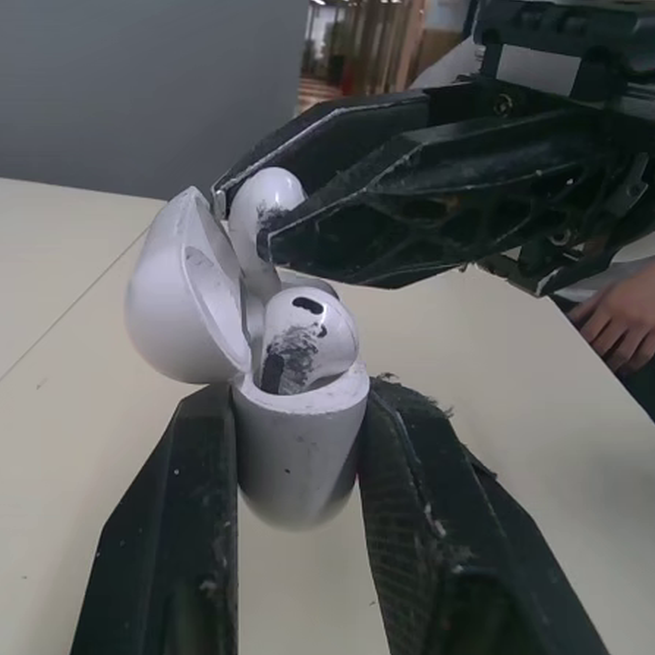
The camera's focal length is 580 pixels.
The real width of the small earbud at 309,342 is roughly 1.3 cm.
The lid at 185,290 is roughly 1.7 cm across.
